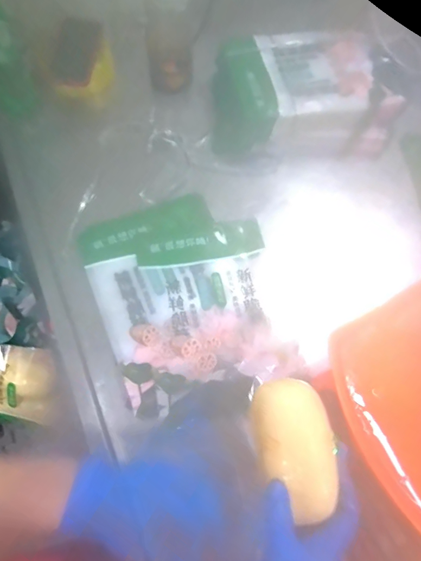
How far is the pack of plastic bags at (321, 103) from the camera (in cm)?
70.0
